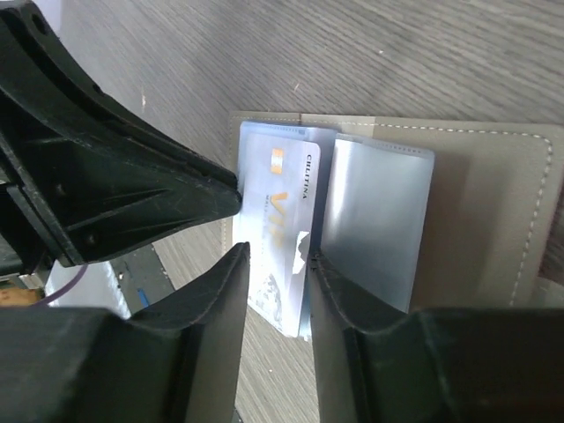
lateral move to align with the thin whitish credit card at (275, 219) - Left by 0.001 meters.
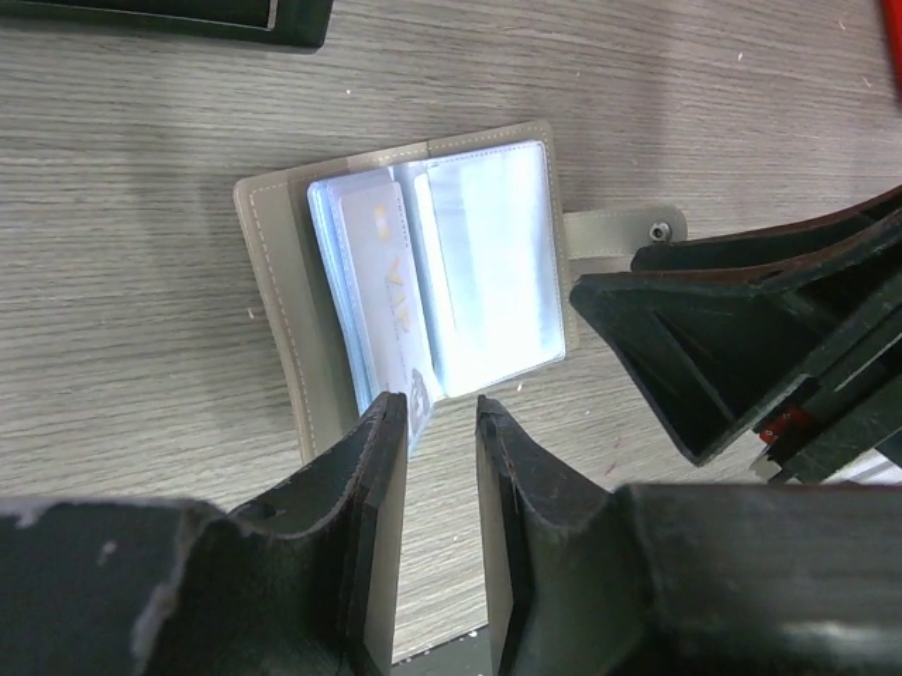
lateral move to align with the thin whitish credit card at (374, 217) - Left by 0.022 meters.
